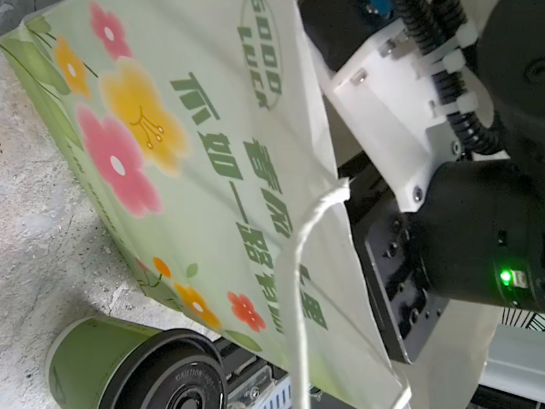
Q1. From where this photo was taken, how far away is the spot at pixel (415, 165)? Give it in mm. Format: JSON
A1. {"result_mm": 167}

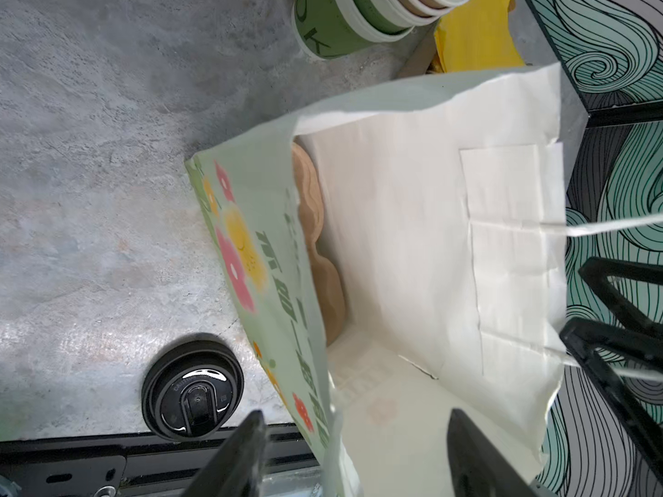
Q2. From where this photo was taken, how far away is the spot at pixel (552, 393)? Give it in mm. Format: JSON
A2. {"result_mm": 168}

